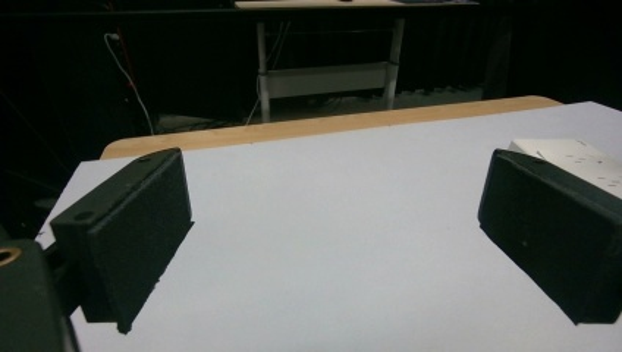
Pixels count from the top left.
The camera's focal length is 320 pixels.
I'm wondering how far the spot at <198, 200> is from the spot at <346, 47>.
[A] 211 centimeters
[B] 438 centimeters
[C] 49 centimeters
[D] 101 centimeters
A
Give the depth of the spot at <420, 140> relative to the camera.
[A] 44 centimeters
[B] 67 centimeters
A
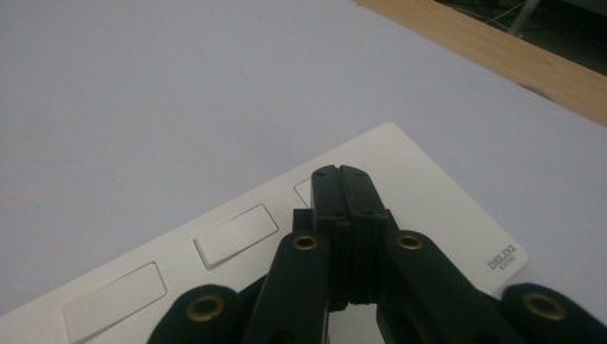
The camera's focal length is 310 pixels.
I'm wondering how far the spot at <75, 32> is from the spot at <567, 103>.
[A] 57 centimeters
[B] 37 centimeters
B
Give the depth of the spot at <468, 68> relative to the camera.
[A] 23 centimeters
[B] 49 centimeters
A
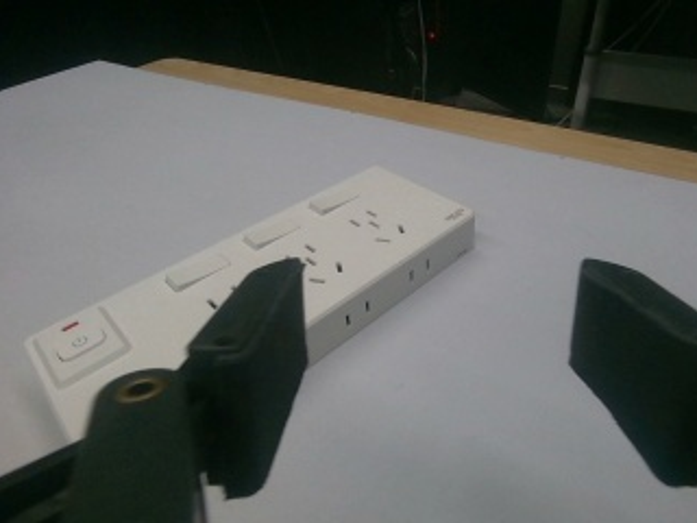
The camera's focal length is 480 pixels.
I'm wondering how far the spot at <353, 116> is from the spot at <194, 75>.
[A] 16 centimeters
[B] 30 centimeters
B
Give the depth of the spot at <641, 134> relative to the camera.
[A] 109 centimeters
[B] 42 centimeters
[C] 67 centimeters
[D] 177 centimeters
D
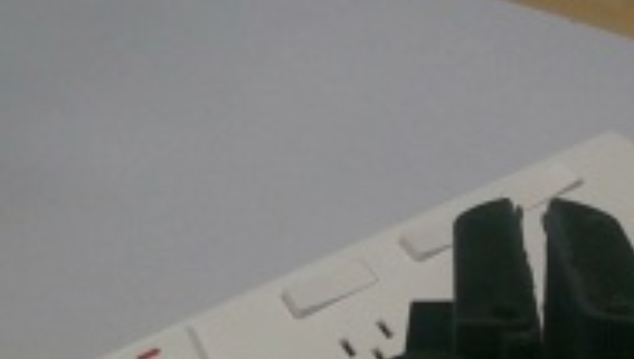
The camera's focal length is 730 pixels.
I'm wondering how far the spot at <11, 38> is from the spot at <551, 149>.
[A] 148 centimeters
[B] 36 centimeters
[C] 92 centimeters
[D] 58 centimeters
B
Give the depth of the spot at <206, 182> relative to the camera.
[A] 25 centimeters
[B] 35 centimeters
B
